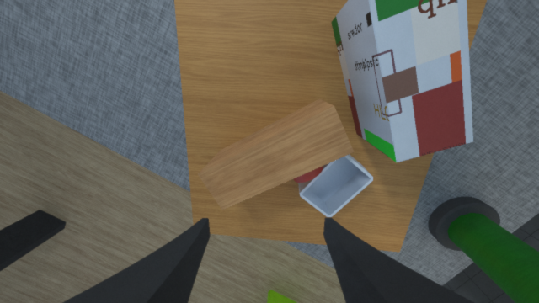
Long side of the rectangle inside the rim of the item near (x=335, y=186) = 79 mm
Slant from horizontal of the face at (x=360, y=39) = 90°
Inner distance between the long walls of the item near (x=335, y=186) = 54 mm
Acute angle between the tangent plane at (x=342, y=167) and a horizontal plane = 0°
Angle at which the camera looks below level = 71°
